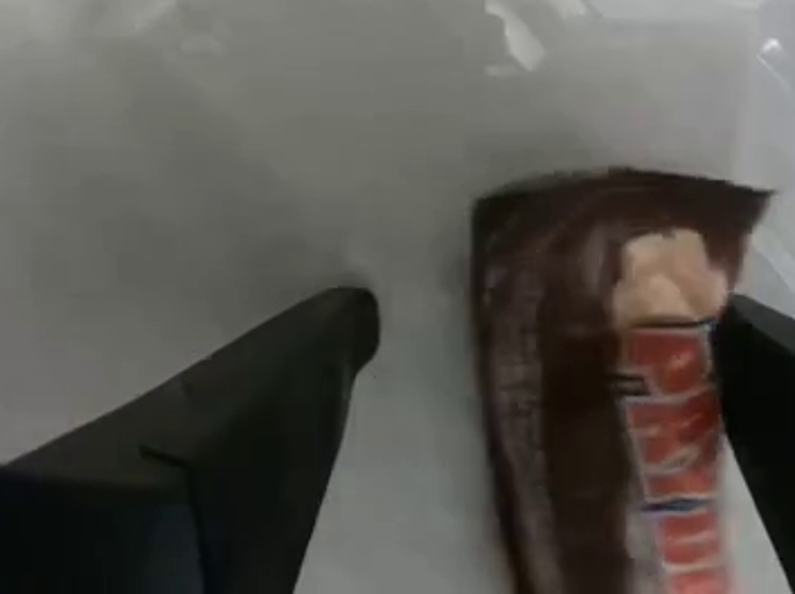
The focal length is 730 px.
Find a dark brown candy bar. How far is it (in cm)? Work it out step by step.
Location: (611, 415)
Edge pixels: (478, 381), (717, 381)
Apparent size = 717 − 478 = 239 px
True size ≈ 3.2 cm
Distance from the camera = focal length × true size ÷ apparent size = 730 × 3.2 ÷ 239 = 9.8 cm
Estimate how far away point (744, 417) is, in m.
0.09
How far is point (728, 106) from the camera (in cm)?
9.5
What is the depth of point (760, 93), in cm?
9.5
